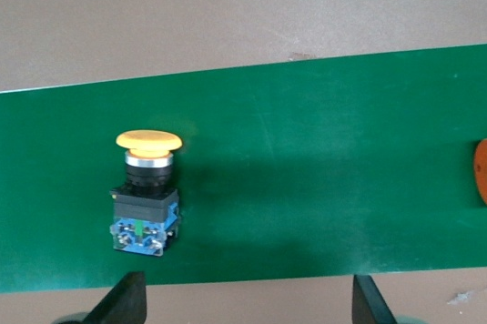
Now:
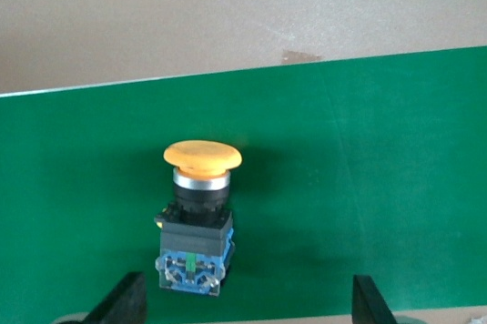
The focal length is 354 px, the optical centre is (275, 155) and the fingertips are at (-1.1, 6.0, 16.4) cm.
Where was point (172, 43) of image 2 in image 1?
[194, 45]
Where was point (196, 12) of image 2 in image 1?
[214, 19]
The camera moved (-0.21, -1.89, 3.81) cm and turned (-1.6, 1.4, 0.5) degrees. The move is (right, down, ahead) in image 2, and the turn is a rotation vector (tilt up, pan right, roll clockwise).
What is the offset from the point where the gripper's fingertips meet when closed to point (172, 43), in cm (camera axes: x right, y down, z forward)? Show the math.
In image 1: (194, 45)
Lens distortion: small
Without the rotation = (194, 45) rotated by (1.6, -1.4, -0.5) degrees = (183, 34)
Parallax in x = 183 - 172 = 11 px
Pixels from centre = 183 - 275 = -92 px
Depth = (focal length * move right - pixels from centre * move ahead) / parallax = (354 * (-0.21) - (-92) * 3.81) / 11 = (-74.34 - (-350.52)) / 11 = 276.18 / 11 = 25.1 cm
Right of the camera = (x - centre x) * depth / focal length = (172 - 275) * 25.1 / 354 = -7.3 cm
Down from the camera = (y - centre y) * depth / focal length = (43 - 155) * 25.1 / 354 = -7.9 cm
From the fingertips = (right, down, depth) - fingertips = (-7.3, -7.9, 25.1) - (-1.1, 6.0, 16.4) = (-6.2, -13.9, 8.7) cm
Between the fingers? no
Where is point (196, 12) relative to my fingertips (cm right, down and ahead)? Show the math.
In image 1: (214, 19)
Lens distortion: small
Without the rotation = (214, 19) rotated by (1.6, -1.4, -0.5) degrees = (203, 7)
Parallax in x = 203 - 196 = 7 px, too small to triangulate
Depth by eye ≈ 24.9 cm
Right of the camera = (x - centre x) * depth / focal length = (196 - 275) * 24.9 / 354 = -5.6 cm
Down from the camera = (y - centre y) * depth / focal length = (12 - 155) * 24.9 / 354 = -10.1 cm
From the fingertips = (right, down, depth) - fingertips = (-5.6, -10.1, 24.9) - (-1.1, 6.0, 16.4) = (-4.5, -16.1, 8.5) cm
Between the fingers? no
